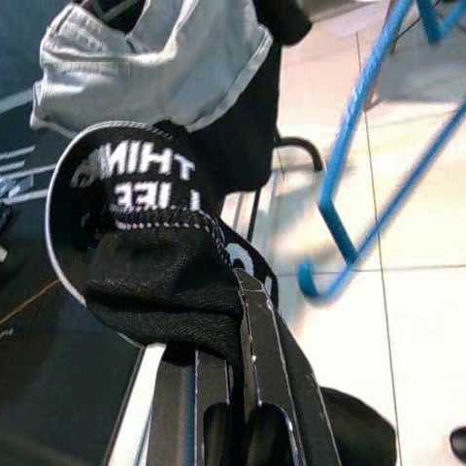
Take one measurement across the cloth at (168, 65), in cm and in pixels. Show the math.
Actual size ≈ 32.1 cm
Edges: (44, 70), (261, 62)
Size in the image = √((261 − 44)² + (70 − 62)²) = 217 px
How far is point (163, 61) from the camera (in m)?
0.53
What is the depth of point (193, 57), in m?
0.54
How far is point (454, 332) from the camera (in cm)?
81.9
